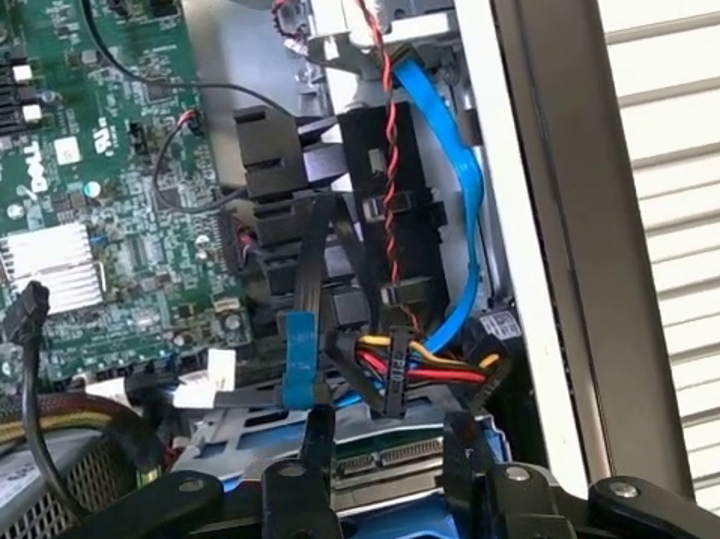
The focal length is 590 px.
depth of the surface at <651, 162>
0.370 m
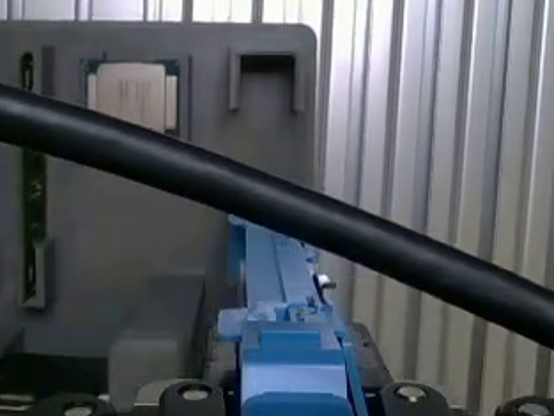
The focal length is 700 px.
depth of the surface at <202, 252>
0.401 m
